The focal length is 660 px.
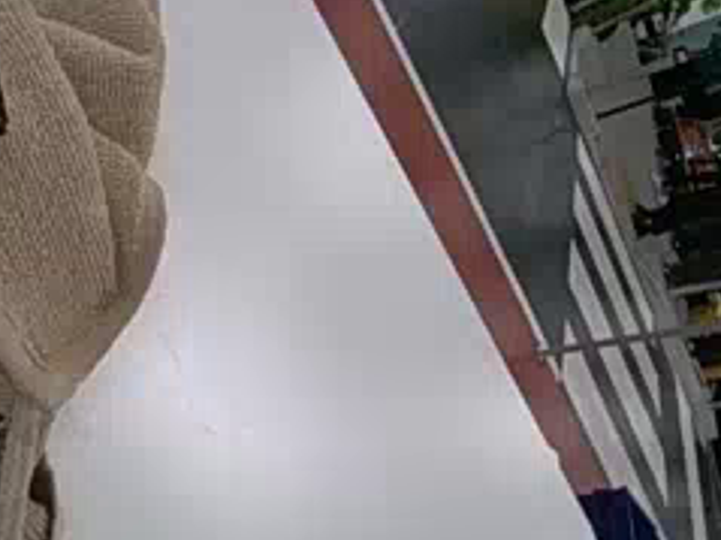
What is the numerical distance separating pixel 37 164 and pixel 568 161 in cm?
588.1

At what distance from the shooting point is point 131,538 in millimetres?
255

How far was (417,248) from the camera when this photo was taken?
1.812ft

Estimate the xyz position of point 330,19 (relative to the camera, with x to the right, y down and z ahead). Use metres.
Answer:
(-0.120, -0.947, 2.485)

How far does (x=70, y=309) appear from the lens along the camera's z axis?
0.622ft

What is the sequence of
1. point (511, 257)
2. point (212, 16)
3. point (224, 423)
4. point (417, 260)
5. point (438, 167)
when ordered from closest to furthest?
point (224, 423), point (212, 16), point (417, 260), point (438, 167), point (511, 257)

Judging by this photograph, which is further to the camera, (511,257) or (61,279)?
(511,257)

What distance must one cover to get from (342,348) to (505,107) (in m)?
4.23

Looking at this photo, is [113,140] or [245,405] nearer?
[113,140]

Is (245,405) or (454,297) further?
(454,297)

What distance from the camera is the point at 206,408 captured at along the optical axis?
1.019 feet

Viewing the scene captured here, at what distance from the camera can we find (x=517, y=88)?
15.979 feet

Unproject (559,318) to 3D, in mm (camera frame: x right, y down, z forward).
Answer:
(1183, 294, 4208)

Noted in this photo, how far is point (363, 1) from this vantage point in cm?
280.8

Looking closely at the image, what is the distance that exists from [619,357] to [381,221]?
533.0cm

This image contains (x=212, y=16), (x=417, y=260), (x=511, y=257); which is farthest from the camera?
(x=511, y=257)

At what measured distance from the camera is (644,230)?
7.64 meters

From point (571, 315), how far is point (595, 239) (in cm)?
157.7

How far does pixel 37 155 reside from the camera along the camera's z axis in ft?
0.58

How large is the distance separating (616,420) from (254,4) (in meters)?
4.87

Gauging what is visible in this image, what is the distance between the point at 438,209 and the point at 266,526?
8.780 ft

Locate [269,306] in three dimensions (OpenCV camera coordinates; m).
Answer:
(-0.053, 0.021, 0.372)

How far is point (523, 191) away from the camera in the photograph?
13.947 feet
